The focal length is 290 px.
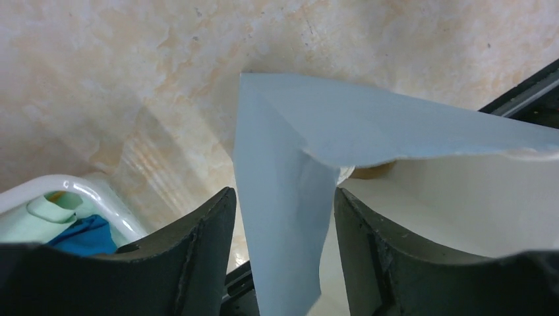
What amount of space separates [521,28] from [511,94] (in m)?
0.098

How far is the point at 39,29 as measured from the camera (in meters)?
0.269

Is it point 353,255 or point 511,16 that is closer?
point 353,255

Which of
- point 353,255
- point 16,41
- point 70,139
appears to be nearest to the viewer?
point 353,255

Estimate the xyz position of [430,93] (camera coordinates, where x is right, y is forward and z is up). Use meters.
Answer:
(0.208, 0.401, 0.091)

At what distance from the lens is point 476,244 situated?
254 mm

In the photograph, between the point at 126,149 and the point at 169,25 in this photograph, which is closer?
the point at 169,25

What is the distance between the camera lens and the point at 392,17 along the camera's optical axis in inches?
13.65

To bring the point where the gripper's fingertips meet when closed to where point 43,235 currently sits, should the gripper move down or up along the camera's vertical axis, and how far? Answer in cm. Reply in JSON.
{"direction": "down", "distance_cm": 4.6}

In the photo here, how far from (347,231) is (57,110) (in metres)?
0.332

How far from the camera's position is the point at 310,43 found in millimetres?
335

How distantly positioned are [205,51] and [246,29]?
0.170 feet

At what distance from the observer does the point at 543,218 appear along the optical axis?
20.9cm

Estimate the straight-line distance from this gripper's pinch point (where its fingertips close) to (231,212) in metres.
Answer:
0.029

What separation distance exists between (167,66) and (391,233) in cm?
29.9

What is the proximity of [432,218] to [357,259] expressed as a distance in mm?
238

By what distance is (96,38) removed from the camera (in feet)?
0.926

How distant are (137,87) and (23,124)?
12.2cm

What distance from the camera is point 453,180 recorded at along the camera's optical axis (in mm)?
288

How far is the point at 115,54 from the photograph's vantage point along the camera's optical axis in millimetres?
292

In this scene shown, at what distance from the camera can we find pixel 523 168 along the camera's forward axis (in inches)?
8.75

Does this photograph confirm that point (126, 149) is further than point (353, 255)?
Yes

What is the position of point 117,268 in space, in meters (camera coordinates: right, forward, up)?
(-0.026, 0.045, -0.017)

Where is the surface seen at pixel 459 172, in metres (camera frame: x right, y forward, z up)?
(0.175, 0.282, -0.014)

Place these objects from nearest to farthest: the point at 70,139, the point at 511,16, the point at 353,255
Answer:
the point at 353,255, the point at 70,139, the point at 511,16

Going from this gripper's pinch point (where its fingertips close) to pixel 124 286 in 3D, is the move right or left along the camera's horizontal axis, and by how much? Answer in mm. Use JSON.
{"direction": "left", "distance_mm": 28}

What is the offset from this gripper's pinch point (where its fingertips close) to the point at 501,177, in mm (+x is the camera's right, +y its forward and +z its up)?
(186, 91, 3)
